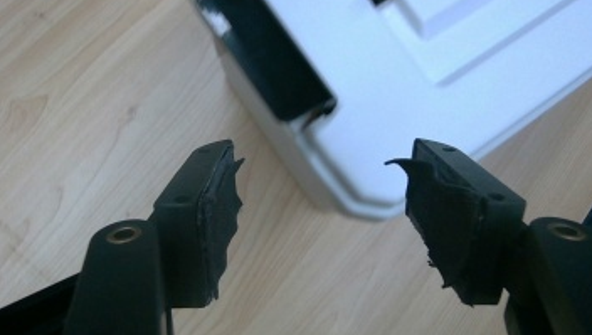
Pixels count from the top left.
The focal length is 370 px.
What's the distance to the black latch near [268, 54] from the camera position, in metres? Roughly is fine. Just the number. 0.15
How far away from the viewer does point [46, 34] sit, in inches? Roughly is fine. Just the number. 12
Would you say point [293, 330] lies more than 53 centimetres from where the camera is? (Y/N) N
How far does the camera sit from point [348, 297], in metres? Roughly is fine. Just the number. 0.29
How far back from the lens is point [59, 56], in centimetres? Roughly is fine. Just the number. 30
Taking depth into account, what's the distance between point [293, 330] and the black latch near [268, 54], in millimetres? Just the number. 214
